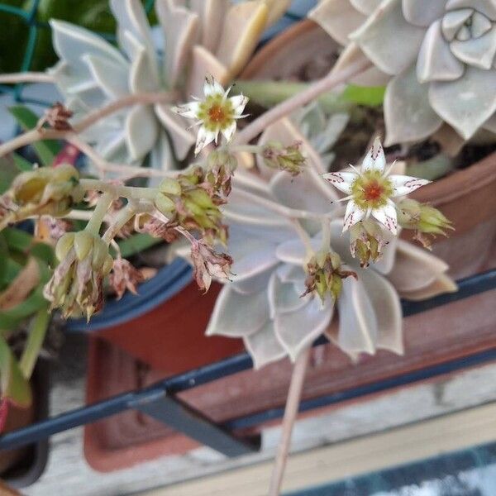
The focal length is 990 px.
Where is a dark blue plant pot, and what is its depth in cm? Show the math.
Location: (141, 300)
Edge pixels: (69, 330), (191, 270)
Size in pixels = √((191 − 69)² + (330 − 270)²) = 136 px
Physical size ≈ 6.1 cm
Distance = focal length × physical size / size in pixels = 990 × 6.1 / 136 = 44.4 cm
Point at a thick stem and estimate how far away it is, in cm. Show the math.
Location: (288, 421)
Edge pixels: (272, 495), (307, 348)
Size in pixels = √((307 − 272)² + (495 − 348)²) = 151 px
Physical size ≈ 5.9 cm
Distance = focal length × physical size / size in pixels = 990 × 5.9 / 151 = 38.7 cm
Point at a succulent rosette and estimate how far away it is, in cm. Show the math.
Location: (286, 261)
Edge pixels: (224, 209), (400, 326)
Size in pixels = √((400 − 224)² + (326 − 209)²) = 211 px
Physical size ≈ 8.7 cm
Distance = focal length × physical size / size in pixels = 990 × 8.7 / 211 = 40.8 cm
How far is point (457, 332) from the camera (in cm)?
45.2
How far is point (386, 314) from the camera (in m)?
0.41
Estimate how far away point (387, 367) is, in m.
0.46
